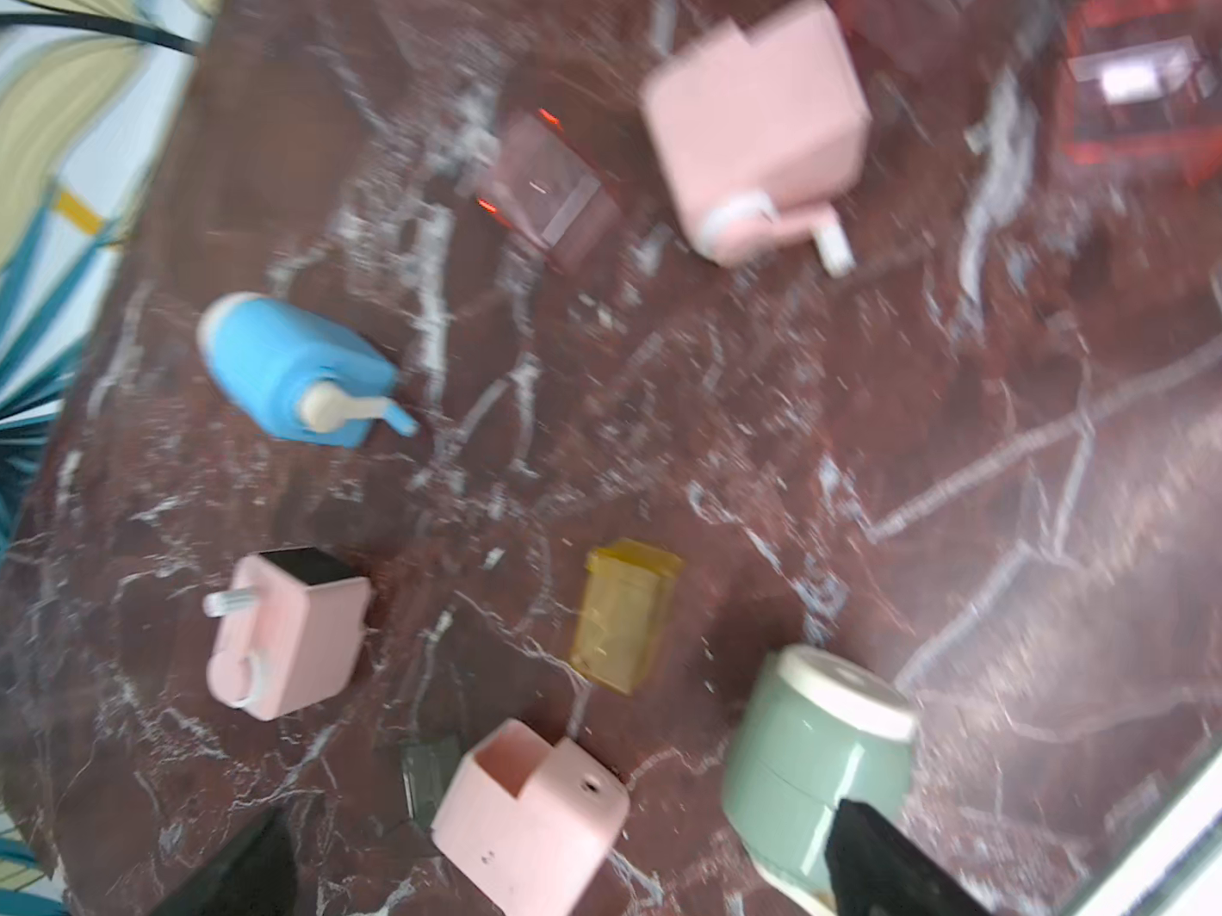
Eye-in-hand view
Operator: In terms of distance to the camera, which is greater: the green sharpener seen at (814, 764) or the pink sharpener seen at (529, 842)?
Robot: pink sharpener
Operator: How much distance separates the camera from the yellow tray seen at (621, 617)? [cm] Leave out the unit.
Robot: 26.9
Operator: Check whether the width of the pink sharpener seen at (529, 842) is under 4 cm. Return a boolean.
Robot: false
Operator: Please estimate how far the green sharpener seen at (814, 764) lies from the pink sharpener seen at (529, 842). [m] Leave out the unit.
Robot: 0.141
